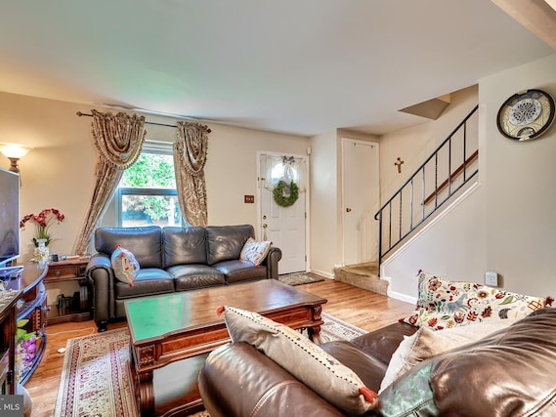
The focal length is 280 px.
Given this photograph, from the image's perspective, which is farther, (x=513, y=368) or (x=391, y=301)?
(x=391, y=301)

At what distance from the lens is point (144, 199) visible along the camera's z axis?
376 cm

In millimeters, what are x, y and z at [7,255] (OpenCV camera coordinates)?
(-1994, 345, 2018)

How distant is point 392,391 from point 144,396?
1.41m

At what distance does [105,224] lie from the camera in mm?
3489

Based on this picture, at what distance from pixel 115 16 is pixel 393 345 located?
2.55m

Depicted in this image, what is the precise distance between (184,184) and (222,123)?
108cm

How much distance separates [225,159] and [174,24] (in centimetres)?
244

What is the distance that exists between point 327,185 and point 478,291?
335 cm

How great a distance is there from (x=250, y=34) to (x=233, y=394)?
215 cm

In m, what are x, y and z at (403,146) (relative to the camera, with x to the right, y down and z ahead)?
(2.03, -1.00, 4.67)

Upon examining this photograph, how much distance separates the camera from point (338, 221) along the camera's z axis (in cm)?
456

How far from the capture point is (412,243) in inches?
138

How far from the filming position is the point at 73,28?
1894mm

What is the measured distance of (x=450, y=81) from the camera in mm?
2886

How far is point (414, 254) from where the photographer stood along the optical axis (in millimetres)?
3484

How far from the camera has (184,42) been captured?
2.08 metres

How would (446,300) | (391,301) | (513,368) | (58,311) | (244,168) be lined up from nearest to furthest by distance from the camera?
(513,368) → (446,300) → (58,311) → (391,301) → (244,168)

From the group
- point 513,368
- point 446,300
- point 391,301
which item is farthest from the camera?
point 391,301

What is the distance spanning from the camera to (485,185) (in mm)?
2802

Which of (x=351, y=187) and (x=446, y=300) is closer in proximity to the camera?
(x=446, y=300)

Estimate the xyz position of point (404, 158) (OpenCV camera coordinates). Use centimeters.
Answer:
(204, -81, 466)

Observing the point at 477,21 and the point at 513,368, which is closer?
the point at 513,368
